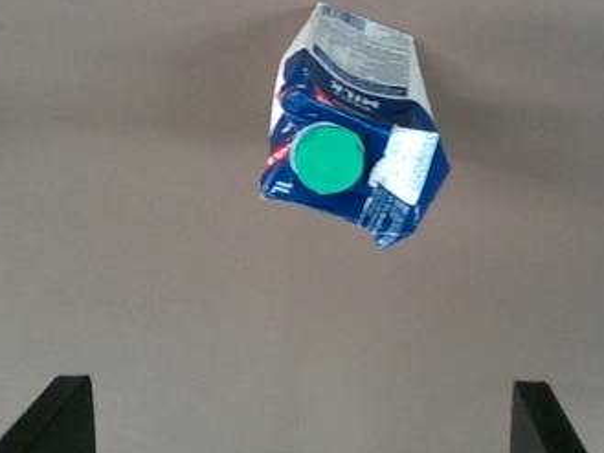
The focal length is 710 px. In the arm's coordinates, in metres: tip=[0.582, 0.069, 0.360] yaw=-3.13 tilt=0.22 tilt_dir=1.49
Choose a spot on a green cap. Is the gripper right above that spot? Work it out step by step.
Green cap: at (325, 151)
Going straight down, the gripper lands at: (336, 148)
Offset right in the picture ~ -0.005 m
Offset up in the picture ~ -0.001 m
Picture right, in the arm's axes = (cos(yaw), sin(yaw)) = (cos(-3.13), sin(-3.13)) = (-1.000, -0.012)
Picture up, in the arm's axes = (-sin(yaw), cos(yaw)) = (0.012, -1.000)
Move = offset right * picture right + offset up * picture up = -0.005 * (-1.000, -0.012) + (-0.001) * (0.012, -1.000) = (0.005, 0.001) m
Target = tip + move = (0.582, 0.069) + (0.005, 0.001) = (0.587, 0.070) m
Distance to move = sqrt(0.005**2 + 0.001**2) = 0.005 m
Lined up (within 0.02 m)? 0.005 < 0.02, so yes
